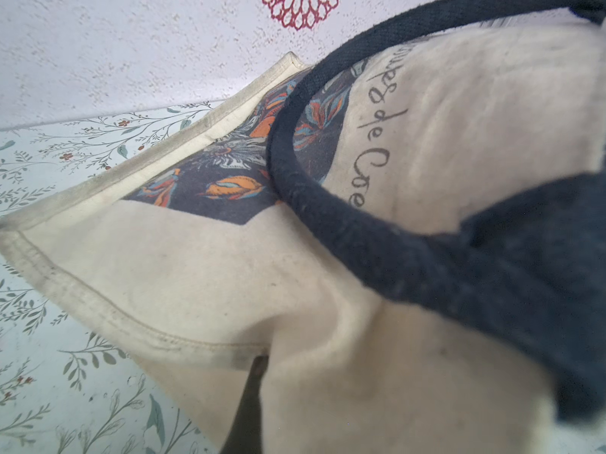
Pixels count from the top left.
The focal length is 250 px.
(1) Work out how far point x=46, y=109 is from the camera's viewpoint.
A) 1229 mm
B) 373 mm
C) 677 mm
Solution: B) 373 mm
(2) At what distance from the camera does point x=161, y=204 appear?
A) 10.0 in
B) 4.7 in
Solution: B) 4.7 in
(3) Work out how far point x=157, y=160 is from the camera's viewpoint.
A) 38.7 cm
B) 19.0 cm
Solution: B) 19.0 cm
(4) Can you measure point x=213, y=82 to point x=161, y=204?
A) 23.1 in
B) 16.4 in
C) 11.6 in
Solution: B) 16.4 in
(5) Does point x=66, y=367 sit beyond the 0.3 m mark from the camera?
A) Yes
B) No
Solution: B) No
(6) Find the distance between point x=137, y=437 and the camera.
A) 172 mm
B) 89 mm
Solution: A) 172 mm
